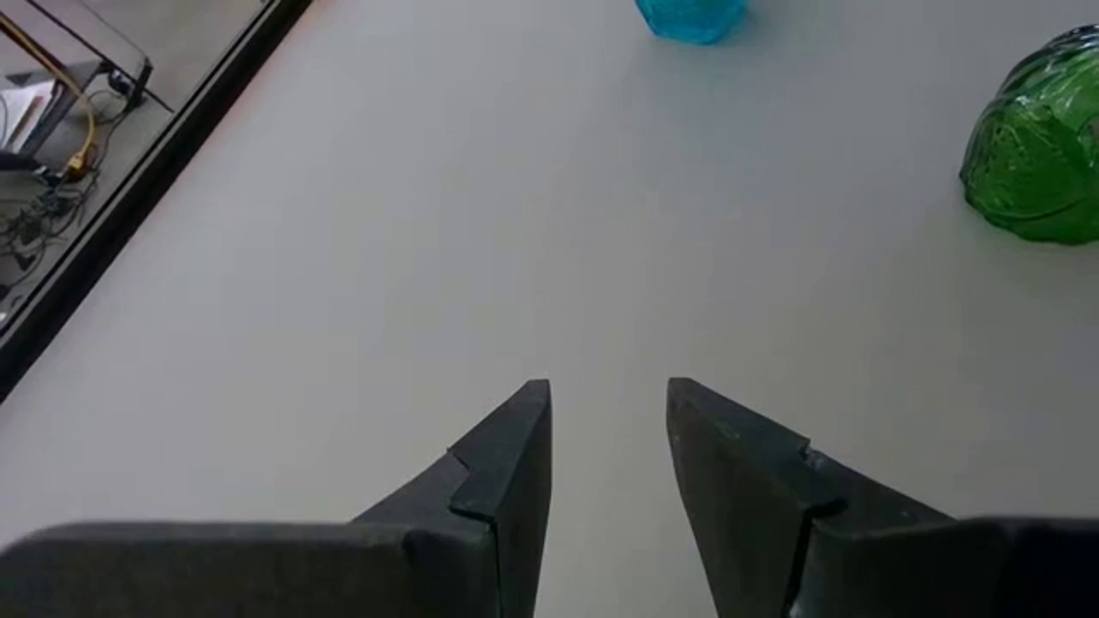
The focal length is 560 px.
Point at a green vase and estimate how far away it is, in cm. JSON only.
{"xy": [1039, 146], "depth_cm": 19.3}
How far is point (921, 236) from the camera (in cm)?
23.2
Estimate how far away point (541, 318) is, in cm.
26.0
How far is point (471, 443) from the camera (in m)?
0.076
